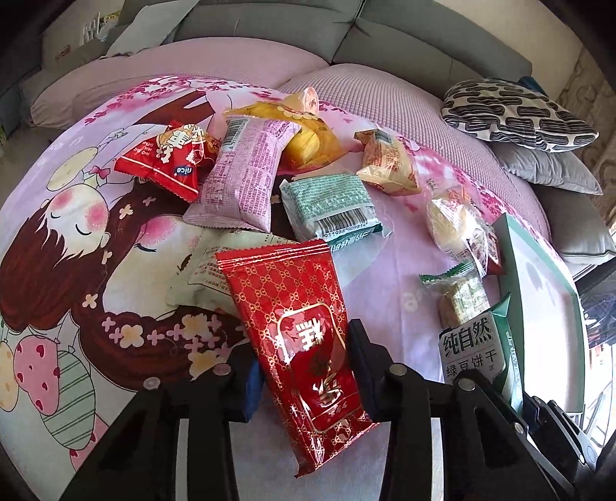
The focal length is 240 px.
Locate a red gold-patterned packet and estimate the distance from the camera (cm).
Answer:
(297, 328), 9.9 cm

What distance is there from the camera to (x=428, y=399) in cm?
6.1

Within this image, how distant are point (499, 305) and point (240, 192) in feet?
0.530

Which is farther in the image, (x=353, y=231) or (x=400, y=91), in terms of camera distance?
(x=400, y=91)

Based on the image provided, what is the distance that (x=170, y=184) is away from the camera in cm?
12.8

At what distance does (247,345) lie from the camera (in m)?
0.096

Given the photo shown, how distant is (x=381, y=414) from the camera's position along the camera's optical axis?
0.217 ft

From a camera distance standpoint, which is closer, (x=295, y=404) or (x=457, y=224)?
(x=295, y=404)

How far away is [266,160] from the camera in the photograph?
0.140m

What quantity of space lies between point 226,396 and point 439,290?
162mm

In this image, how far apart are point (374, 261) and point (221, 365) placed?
12.7cm

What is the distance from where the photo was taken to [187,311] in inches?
4.92

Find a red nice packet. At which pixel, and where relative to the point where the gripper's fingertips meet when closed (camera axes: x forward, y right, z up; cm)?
(166,160), offset (-0.6, -9.2, 10.4)

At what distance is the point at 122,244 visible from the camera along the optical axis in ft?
0.432

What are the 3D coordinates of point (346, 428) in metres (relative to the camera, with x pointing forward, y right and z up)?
(0.099, 0.020, -0.083)

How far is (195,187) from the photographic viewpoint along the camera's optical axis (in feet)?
0.445

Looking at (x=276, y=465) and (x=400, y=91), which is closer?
(x=276, y=465)

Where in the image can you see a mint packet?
[333,206]

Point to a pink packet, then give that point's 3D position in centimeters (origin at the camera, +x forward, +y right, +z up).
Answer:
[246,170], at (13.4, -3.7, 5.9)

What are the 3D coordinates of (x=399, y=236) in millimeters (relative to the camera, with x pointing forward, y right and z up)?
(187, 77, 25)

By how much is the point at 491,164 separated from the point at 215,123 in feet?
1.677
